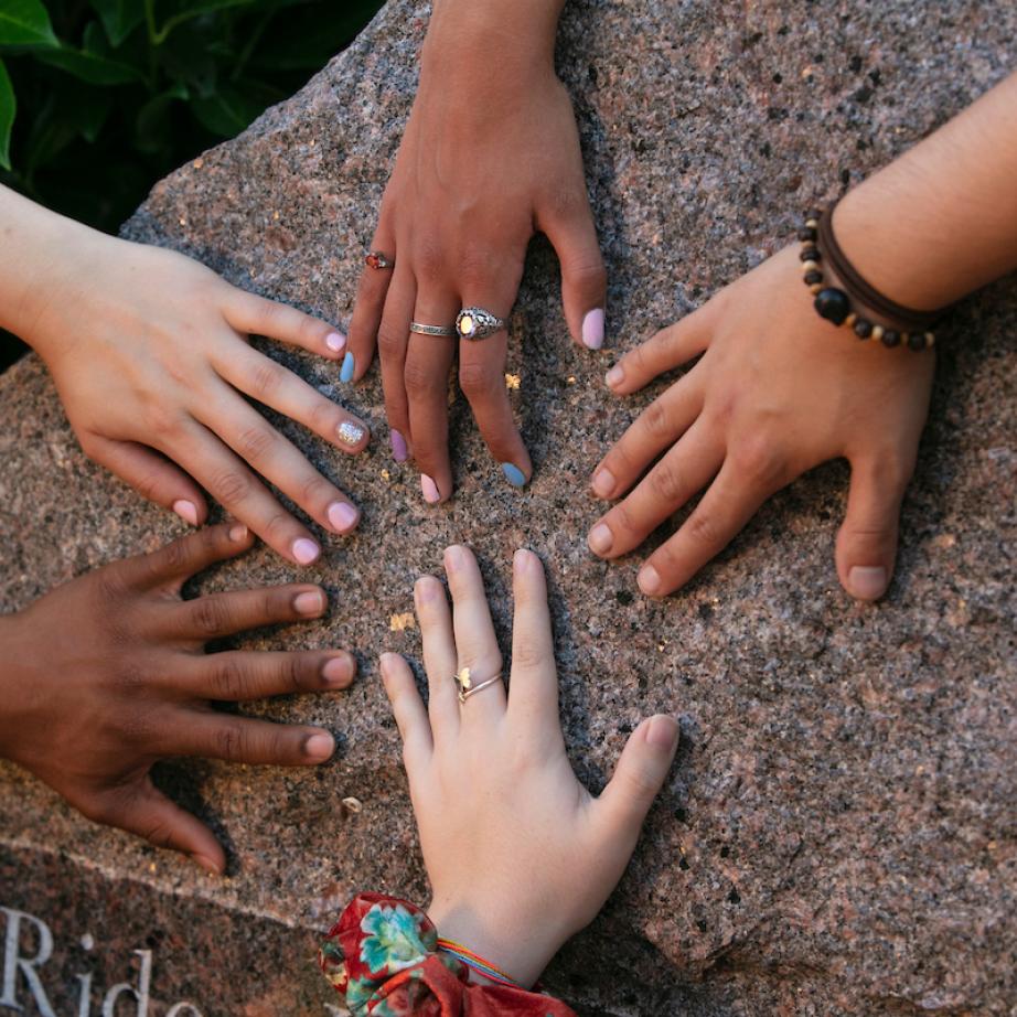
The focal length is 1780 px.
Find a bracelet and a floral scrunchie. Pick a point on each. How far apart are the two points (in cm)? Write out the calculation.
Bracelet: pixel (856, 291), depth ≈ 69.5 cm
Floral scrunchie: pixel (411, 969), depth ≈ 74.3 cm
Difference across the image ≈ 32.9 cm
Depth difference = 74.3 − 69.5 = 4.8 cm
Distance = √(difference across the image² + depth difference²) = √(32.9² + 4.8²) = 33.2 cm
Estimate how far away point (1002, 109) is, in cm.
66.3
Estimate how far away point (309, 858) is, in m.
0.868
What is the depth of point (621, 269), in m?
0.807
